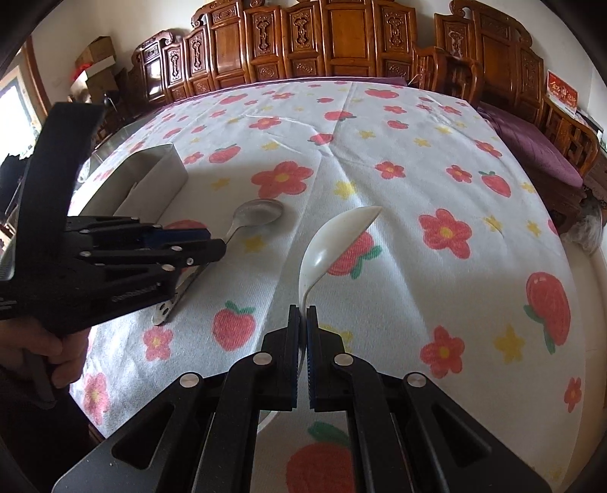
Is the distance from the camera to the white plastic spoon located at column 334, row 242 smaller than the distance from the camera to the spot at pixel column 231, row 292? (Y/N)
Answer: Y
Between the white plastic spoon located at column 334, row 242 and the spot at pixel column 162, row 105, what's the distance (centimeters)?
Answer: That's roughly 193.7 cm.
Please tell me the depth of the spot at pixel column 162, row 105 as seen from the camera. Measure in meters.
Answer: The depth is 1.262 m.
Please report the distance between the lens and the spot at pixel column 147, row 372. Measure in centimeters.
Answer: Roughly 14.1 cm.
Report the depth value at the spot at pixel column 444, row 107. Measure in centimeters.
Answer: Roughly 36.2 cm from the viewpoint.
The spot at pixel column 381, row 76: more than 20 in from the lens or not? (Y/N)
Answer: Y
